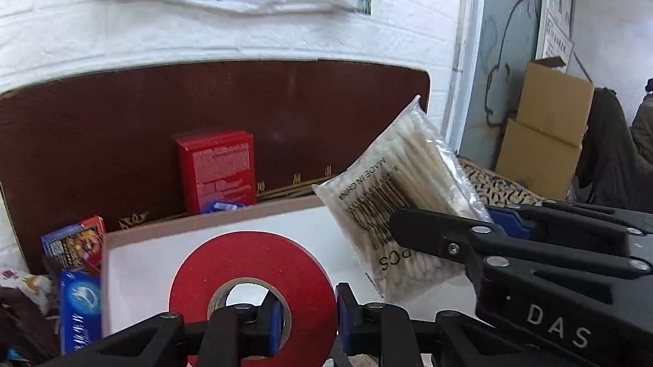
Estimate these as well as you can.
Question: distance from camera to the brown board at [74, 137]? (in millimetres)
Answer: That's 298mm.

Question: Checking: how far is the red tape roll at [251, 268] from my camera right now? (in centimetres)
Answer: I'd estimate 11.0cm.

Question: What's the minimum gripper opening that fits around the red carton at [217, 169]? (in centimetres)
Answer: Around 9.6cm across.

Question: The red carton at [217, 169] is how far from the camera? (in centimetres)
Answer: Roughly 39.8cm from the viewpoint.

